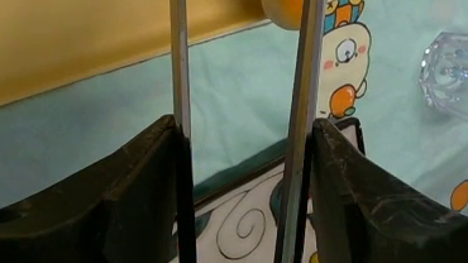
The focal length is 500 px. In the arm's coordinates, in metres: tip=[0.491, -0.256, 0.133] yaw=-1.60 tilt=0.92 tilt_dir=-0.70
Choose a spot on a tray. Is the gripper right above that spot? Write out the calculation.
Tray: pixel (95, 18)
Where the gripper would land: (106, 71)
Error right in the picture ≈ -0.003 m
Error up in the picture ≈ 0.025 m
Picture right, in the arm's axes = (cos(yaw), sin(yaw)) = (cos(-1.60), sin(-1.60)) = (-0.029, -1.000)
Picture up, in the arm's axes = (-sin(yaw), cos(yaw)) = (1.000, -0.029)
Move = error right × picture right + error up × picture up = -0.003 × (-0.029, -1.000) + 0.025 × (1.000, -0.029) = (0.025, 0.002) m
Target = tip + move = (0.491, -0.256) + (0.025, 0.002) = (0.516, -0.254) m
Distance to move = √(0.025² + 0.002²) = 0.025 m
Lined up (within 0.02 m)? 0.025 ≥ 0.02, so no
